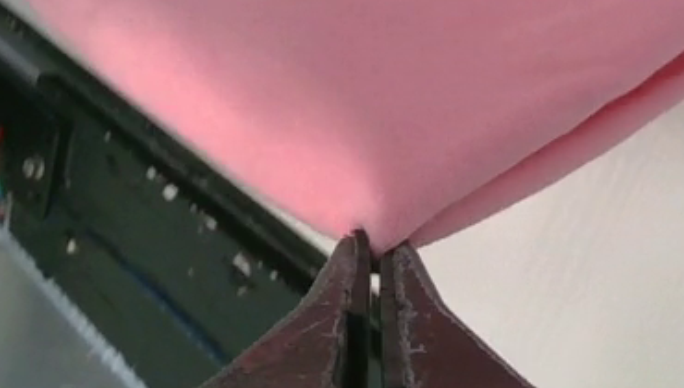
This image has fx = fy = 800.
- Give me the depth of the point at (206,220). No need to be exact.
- approx. 41 cm
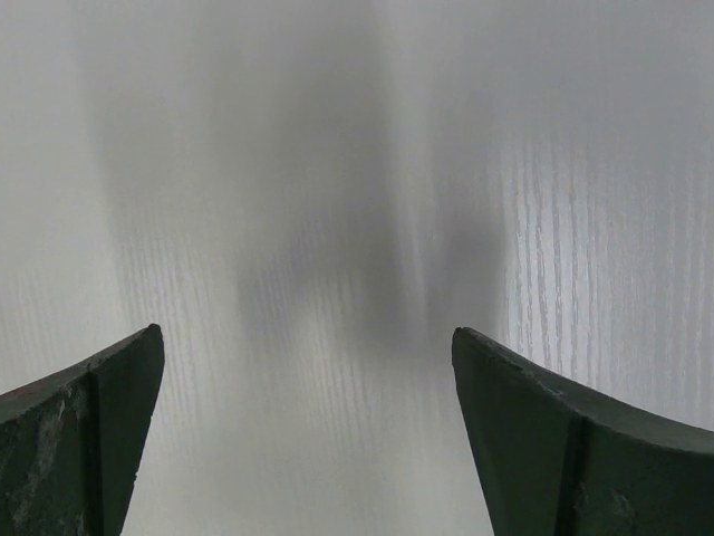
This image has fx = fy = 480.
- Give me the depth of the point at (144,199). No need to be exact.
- approx. 19 cm
